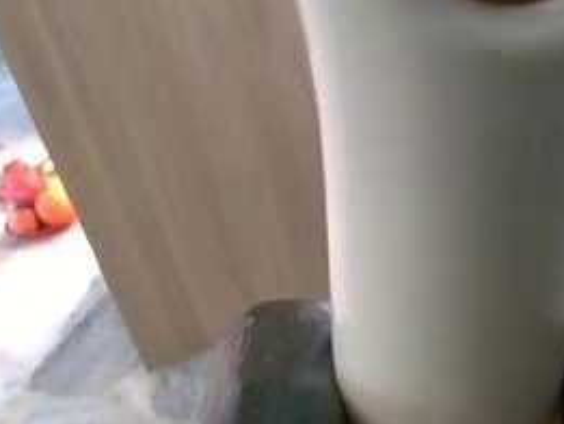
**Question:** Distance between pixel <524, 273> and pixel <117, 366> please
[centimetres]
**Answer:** Roughly 142.0 centimetres.

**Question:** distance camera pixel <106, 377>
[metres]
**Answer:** Close to 1.419 metres.

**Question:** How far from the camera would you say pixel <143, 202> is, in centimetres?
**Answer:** Pixel <143, 202> sits about 125.6 centimetres away.

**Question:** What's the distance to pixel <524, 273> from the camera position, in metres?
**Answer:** That's 0.065 metres.

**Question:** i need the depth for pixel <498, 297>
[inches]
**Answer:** 2.6 inches.

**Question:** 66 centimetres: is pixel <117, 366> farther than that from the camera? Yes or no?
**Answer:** yes

